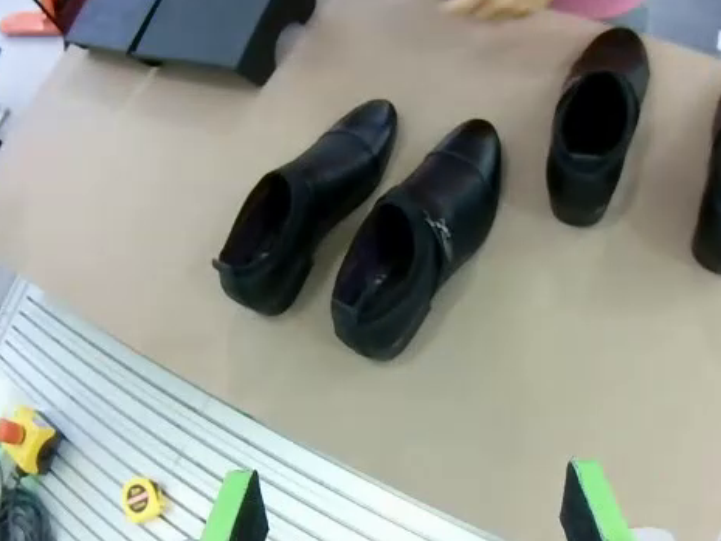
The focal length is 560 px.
Q: What's the distance to the shoes seen at (420, 236) from the camera position? In centimetres, please.
A: 47.5
Q: Compute the depth difference, the surface at (206, 433) minus the surface at (376, 265). In centimetres, please.
A: 21.6
Q: Check: the surface at (27, 436) nearer than 57 cm to camera?
A: no
Q: I'd like the distance from the camera to the surface at (588, 256). In centimetres, please.
A: 51.5
